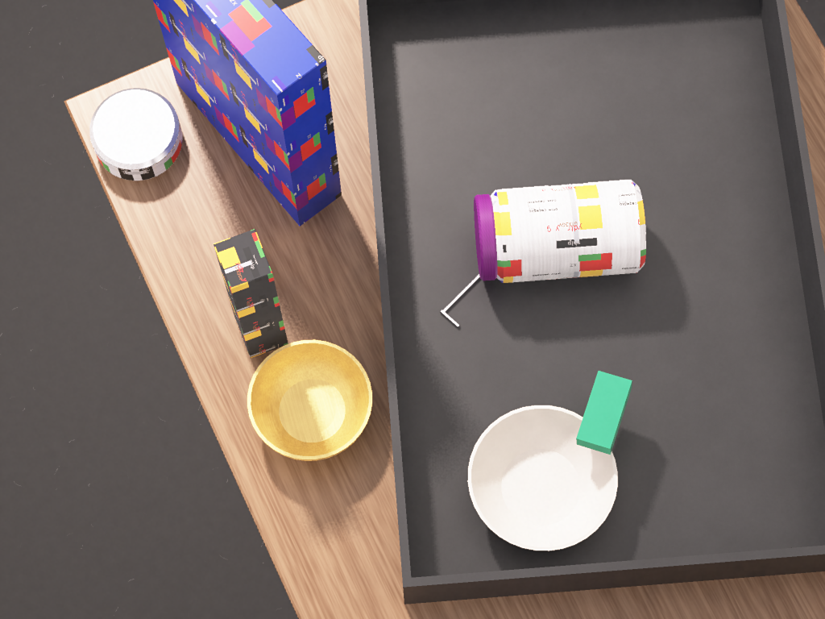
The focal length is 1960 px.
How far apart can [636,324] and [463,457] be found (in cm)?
20.5

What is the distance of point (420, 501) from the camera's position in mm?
1763

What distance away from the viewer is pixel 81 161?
2.776 metres

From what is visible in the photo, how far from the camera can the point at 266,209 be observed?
1.863 metres

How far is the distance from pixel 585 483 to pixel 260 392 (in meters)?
0.304

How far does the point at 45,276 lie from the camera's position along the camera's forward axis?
2718mm

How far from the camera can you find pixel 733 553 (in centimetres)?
167.1

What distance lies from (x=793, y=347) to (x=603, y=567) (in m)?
0.298

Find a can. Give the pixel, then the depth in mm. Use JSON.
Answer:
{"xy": [136, 134], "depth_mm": 1853}

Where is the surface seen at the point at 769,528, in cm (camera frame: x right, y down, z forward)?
(31.8, 19.5, 175.1)

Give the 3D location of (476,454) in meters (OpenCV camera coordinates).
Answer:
(0.057, 0.129, 1.739)

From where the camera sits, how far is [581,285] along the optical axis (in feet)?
6.006

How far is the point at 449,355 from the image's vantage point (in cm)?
180.9

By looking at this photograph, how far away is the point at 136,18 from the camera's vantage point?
9.354 ft

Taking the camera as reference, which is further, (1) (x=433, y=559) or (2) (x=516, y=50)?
(2) (x=516, y=50)

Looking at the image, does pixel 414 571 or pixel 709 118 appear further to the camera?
pixel 709 118

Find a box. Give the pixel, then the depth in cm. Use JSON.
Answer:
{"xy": [259, 93], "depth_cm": 164.0}

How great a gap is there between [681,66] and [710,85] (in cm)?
3.4
